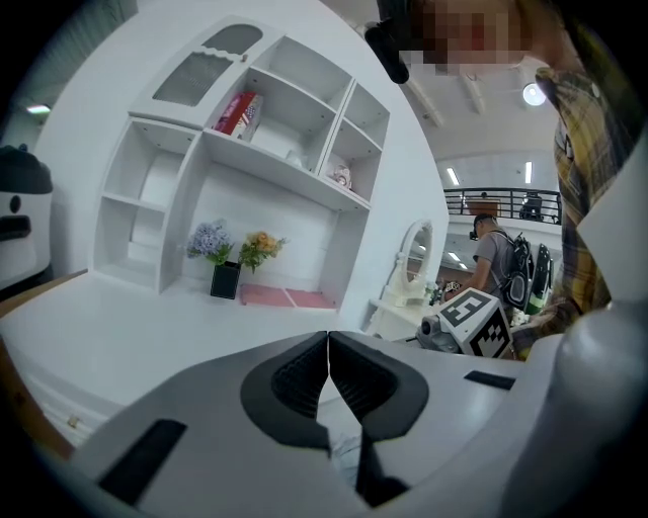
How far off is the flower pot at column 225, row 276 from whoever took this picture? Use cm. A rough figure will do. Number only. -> 47
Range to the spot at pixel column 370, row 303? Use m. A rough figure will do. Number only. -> 1.18
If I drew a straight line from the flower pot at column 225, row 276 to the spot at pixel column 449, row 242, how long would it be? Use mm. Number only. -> 5650
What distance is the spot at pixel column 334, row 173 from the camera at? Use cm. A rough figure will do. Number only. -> 72
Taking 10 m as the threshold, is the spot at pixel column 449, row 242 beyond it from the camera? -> No
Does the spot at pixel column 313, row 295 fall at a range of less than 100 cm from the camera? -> Yes
